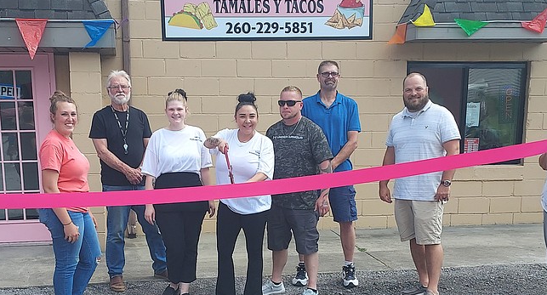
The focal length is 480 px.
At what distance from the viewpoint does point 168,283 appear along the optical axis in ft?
12.7

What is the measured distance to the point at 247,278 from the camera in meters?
3.63

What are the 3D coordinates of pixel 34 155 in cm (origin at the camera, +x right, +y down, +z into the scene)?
(-273, 9, 512)

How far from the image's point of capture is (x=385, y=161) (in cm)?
409

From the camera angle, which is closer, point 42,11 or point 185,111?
point 185,111

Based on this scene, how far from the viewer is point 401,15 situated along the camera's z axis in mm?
6079

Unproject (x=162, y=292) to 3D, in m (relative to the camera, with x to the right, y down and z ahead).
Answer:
(-0.96, 1.23, 4.00)

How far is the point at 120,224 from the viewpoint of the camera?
157 inches

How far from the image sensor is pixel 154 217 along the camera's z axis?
3.57m

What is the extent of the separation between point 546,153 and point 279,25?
3.14 m

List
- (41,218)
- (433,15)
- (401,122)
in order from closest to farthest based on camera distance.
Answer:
(41,218)
(401,122)
(433,15)

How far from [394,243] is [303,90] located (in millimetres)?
2038

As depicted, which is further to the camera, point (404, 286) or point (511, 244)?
point (511, 244)

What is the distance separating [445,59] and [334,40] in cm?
141

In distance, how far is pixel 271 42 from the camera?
569 cm

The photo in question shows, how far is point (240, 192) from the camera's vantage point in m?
3.34

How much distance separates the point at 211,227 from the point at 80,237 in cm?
291

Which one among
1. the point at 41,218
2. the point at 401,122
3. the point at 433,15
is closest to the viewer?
the point at 41,218

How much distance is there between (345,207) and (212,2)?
2841 millimetres

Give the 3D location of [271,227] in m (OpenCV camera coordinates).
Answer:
(-0.03, 0.62, 3.77)

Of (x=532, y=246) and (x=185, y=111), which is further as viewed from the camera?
(x=532, y=246)

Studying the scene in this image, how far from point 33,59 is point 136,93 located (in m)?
1.19

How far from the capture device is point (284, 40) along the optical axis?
572 cm
